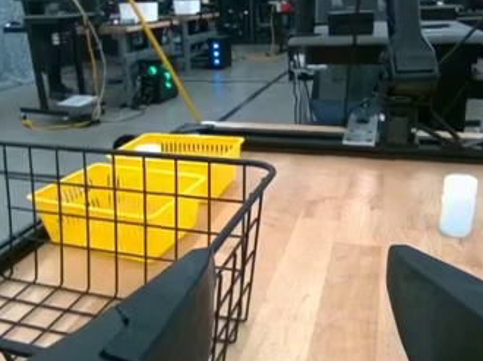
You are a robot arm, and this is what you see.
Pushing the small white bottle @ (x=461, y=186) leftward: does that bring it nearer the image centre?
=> yes
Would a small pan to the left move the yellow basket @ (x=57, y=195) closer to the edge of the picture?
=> no
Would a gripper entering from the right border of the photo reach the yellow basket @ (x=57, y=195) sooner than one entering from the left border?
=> no
